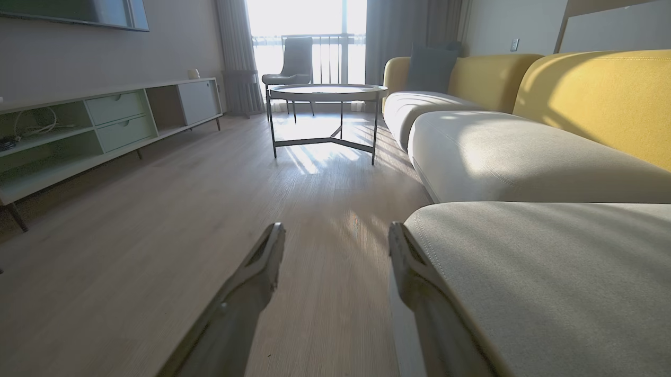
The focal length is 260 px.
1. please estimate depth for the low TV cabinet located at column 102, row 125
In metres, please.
1.45
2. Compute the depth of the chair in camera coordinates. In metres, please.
3.44
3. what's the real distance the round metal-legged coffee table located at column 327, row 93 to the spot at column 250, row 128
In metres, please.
1.55
